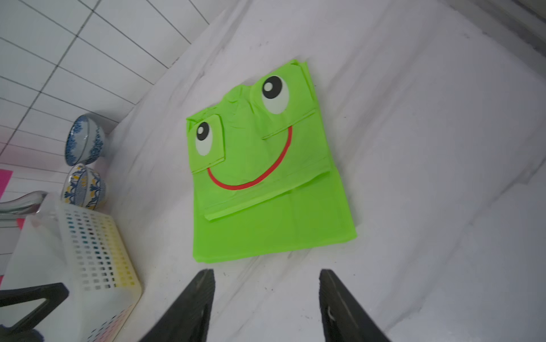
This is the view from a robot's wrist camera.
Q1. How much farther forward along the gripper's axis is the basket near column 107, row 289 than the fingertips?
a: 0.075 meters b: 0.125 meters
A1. b

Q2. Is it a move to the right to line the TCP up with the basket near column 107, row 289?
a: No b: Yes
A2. a

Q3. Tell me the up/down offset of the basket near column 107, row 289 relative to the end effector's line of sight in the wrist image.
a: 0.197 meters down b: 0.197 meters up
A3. a

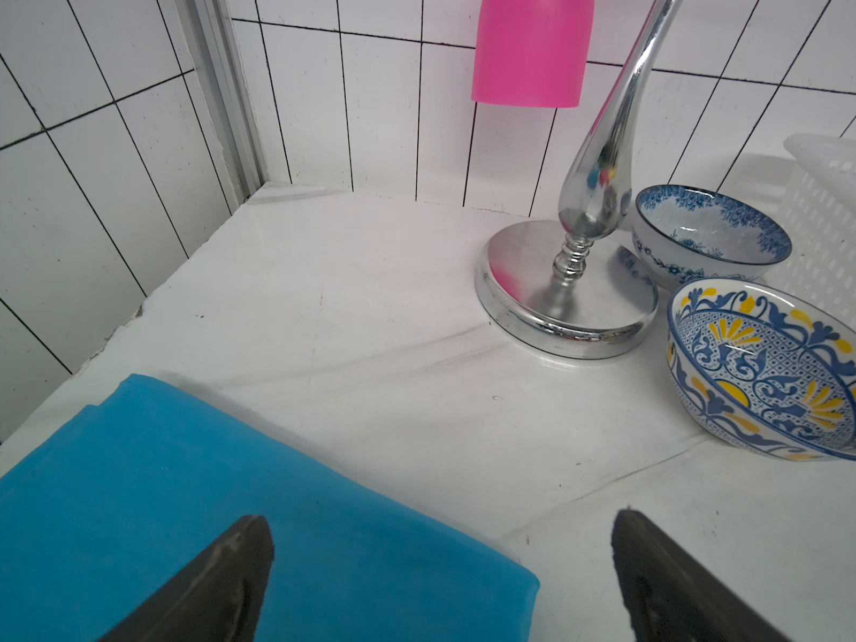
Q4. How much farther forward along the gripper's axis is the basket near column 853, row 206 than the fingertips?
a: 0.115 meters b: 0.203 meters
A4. b

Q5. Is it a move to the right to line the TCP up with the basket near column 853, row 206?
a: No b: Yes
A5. b

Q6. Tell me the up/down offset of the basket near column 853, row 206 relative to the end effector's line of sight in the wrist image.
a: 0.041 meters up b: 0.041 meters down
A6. a

